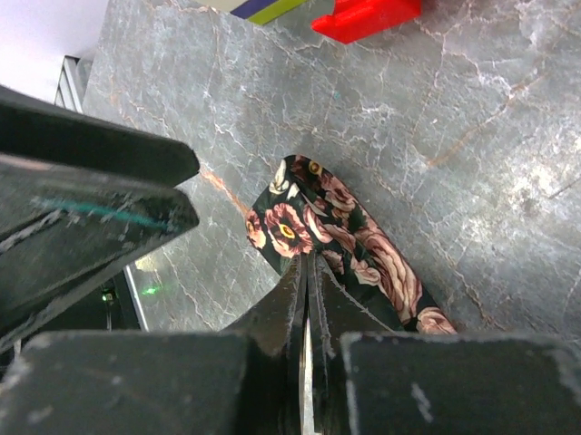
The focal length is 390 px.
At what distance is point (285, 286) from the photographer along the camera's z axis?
0.108 metres

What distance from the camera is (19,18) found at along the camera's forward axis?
42.5cm

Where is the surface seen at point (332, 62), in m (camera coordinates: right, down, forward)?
(0.018, -0.066, 0.166)

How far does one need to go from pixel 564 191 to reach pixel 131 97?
1.058 feet

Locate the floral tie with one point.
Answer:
[292,227]

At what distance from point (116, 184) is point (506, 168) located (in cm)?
11.4

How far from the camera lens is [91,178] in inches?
4.37

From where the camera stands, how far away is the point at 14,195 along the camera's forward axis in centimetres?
10.5

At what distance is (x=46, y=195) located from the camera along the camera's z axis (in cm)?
10.7

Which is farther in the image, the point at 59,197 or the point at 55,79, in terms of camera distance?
the point at 55,79

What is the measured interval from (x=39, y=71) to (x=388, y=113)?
0.495 m

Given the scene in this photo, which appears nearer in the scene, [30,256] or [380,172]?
[30,256]

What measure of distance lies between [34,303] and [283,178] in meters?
0.088

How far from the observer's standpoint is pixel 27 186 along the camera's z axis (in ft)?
0.346

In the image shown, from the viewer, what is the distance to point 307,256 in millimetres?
138

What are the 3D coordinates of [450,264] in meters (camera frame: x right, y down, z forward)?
(0.054, 0.016, 0.129)

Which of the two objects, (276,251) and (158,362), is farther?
(276,251)

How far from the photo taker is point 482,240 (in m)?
0.121
